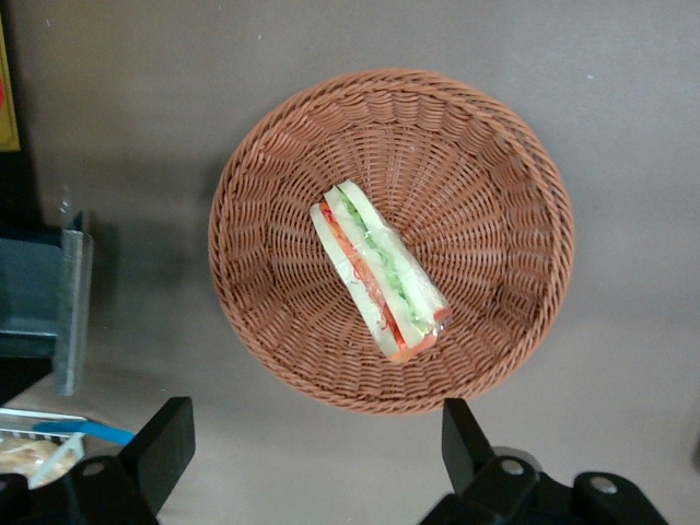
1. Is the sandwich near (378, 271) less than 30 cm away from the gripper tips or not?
yes
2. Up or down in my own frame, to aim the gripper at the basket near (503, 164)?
up
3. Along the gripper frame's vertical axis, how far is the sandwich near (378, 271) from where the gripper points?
2.5 cm up
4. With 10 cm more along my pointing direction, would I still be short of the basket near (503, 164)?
yes
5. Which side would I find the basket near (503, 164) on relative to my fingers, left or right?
right
